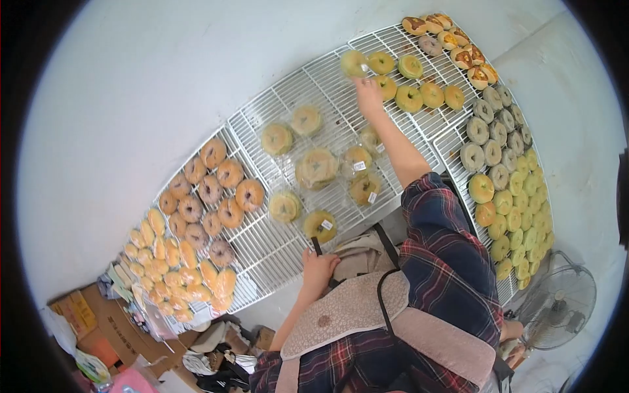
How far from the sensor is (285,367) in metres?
0.22

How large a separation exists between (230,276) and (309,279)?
14.03 inches

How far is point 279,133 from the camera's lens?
0.58m

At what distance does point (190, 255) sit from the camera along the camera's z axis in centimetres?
62.1

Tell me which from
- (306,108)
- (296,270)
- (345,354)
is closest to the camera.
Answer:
(345,354)

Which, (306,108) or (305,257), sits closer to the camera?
(305,257)

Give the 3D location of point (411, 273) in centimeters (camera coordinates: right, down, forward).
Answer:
(12.2, 10.5, 25.5)

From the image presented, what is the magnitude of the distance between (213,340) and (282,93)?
5.440 ft

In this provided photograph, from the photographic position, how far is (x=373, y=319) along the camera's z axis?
9.35 inches

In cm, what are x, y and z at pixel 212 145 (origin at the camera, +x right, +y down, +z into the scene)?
(-38.7, -18.4, 59.4)

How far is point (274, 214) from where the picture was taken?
0.59 meters

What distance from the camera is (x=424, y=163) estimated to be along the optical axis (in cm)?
36.3

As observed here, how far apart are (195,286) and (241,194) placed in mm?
448

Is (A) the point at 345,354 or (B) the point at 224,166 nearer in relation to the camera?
(A) the point at 345,354

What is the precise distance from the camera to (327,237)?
0.61m

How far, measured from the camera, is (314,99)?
1.983 ft

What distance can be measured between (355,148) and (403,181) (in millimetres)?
217

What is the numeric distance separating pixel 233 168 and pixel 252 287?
1.428ft

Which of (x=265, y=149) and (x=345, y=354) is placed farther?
(x=265, y=149)

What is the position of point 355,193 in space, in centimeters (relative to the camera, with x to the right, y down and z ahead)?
(8.7, -1.8, 60.2)

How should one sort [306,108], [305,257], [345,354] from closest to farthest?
1. [345,354]
2. [305,257]
3. [306,108]

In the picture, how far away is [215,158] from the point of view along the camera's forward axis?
0.58 meters

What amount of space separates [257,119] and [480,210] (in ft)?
2.81
